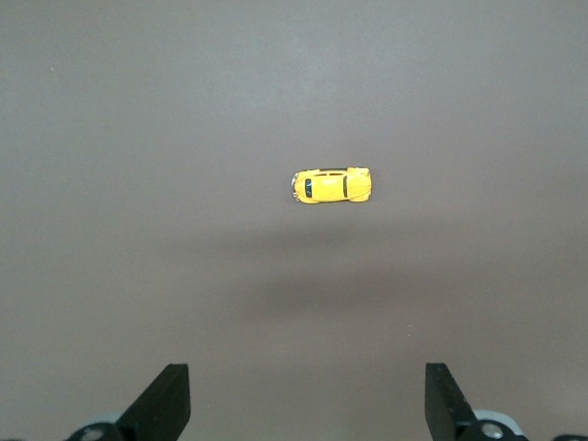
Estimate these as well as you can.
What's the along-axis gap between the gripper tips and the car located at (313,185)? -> 0.377 meters ahead.
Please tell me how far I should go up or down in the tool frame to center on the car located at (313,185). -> Move 0.073 meters up.
